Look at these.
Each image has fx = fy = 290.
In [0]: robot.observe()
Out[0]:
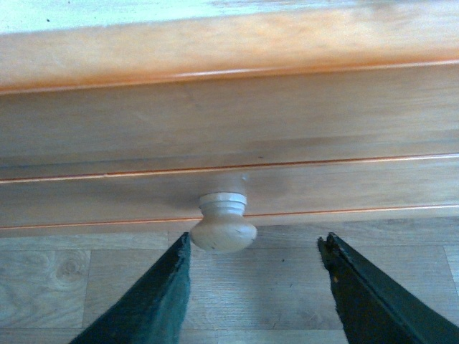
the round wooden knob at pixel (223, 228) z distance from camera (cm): 9.7
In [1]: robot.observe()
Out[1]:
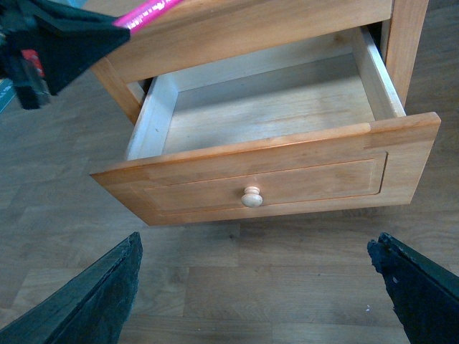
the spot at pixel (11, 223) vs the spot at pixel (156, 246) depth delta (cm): 24.5
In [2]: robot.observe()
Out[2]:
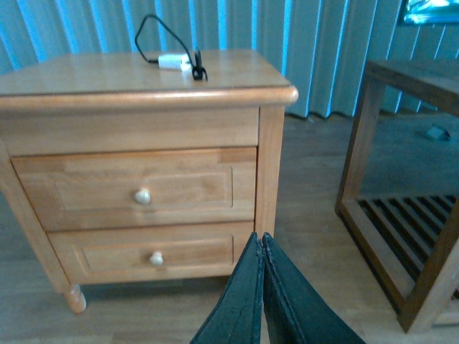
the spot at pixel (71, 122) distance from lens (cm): 39.9
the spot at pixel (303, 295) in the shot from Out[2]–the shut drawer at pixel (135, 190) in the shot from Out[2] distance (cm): 43.2
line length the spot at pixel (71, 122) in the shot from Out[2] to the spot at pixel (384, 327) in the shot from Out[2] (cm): 71.0
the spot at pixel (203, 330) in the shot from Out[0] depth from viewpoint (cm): 39.1
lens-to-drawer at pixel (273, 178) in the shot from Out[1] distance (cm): 32.0
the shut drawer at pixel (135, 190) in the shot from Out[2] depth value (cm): 46.5
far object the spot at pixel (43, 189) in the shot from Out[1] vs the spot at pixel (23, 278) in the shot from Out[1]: spot at pixel (43, 189) in the shot from Out[1]
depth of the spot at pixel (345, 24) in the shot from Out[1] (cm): 34.1
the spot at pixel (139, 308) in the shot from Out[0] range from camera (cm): 6.4
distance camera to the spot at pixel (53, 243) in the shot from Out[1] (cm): 87.0
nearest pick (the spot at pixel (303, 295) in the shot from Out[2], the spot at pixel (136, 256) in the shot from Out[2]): spot at pixel (303, 295) in the shot from Out[2]
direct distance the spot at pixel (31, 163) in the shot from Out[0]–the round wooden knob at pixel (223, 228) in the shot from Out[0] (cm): 5.8
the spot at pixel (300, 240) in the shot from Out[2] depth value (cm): 82.5
